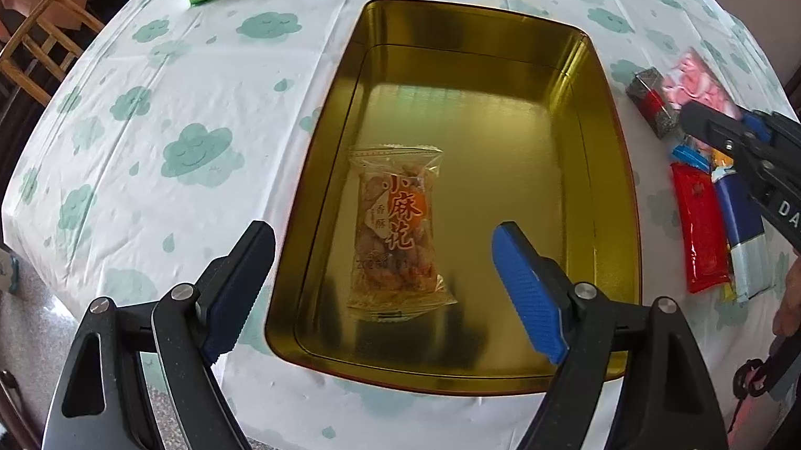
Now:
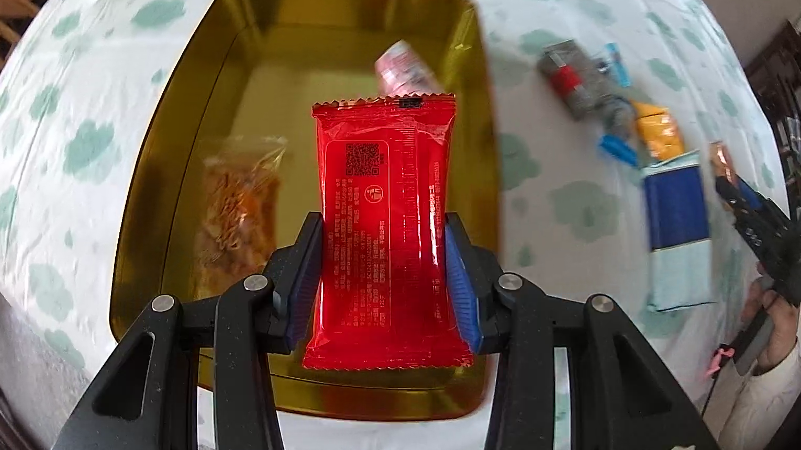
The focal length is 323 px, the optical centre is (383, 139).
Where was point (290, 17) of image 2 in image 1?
[422, 39]
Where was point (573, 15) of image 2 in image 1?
[646, 46]
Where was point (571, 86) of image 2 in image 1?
[658, 107]
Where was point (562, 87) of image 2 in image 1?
[649, 109]
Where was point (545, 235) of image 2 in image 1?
[647, 233]
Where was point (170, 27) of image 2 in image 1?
[286, 40]
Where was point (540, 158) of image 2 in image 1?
[638, 169]
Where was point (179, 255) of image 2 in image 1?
[324, 261]
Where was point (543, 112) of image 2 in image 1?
[636, 131]
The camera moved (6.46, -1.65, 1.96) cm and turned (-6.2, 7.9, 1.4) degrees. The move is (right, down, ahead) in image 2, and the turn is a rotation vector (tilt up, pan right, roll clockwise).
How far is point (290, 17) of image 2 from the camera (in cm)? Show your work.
In image 1: (422, 39)
Lens distortion: too large to triangulate
Estimated depth ≈ 22.3 cm
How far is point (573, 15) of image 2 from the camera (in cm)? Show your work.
In image 1: (646, 46)
Lens distortion: too large to triangulate
Estimated depth ≈ 27.8 cm
